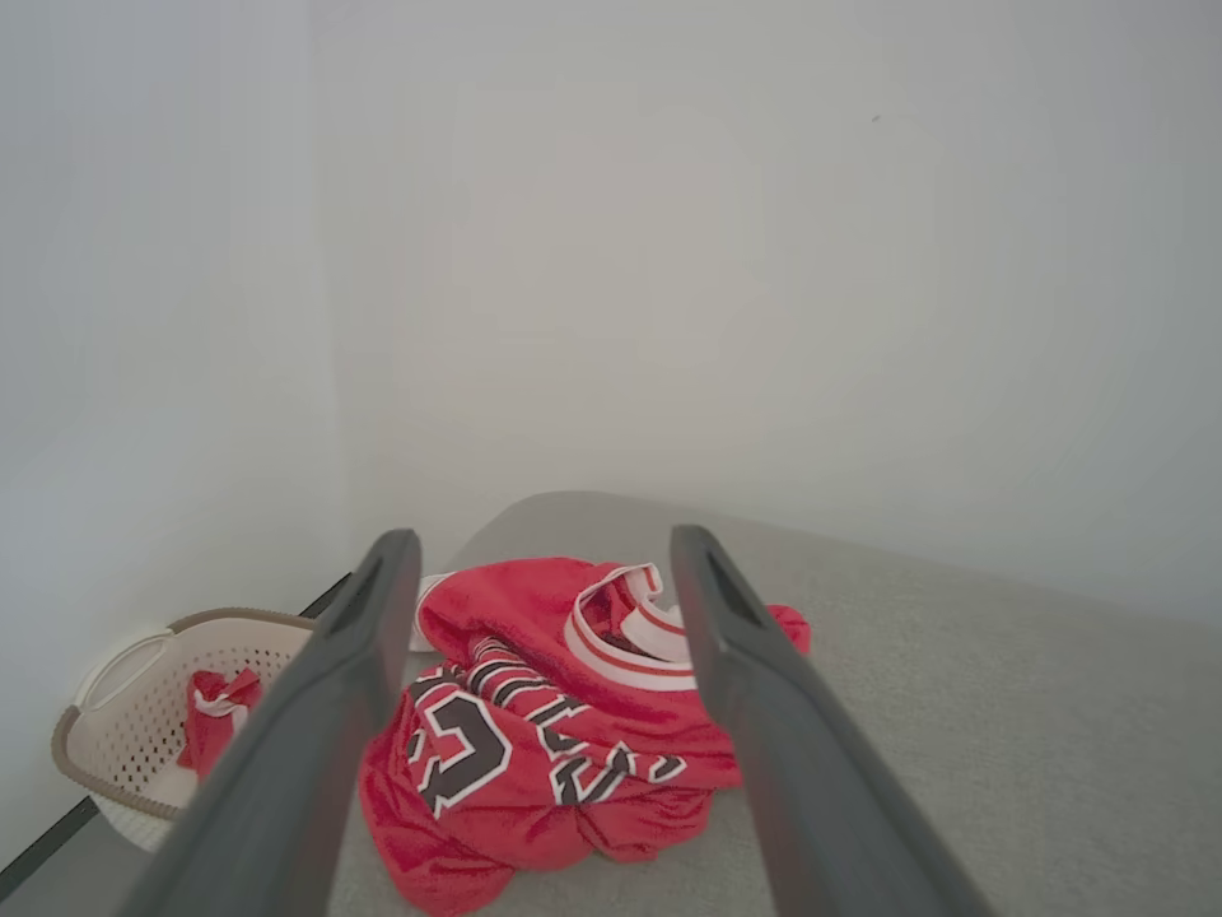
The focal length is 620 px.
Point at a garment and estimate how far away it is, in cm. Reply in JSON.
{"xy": [544, 712], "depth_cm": 25.9}
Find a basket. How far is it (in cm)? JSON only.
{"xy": [135, 712], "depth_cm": 59.4}
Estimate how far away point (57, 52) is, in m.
0.43
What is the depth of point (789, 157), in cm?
52.9
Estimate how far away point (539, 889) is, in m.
0.26
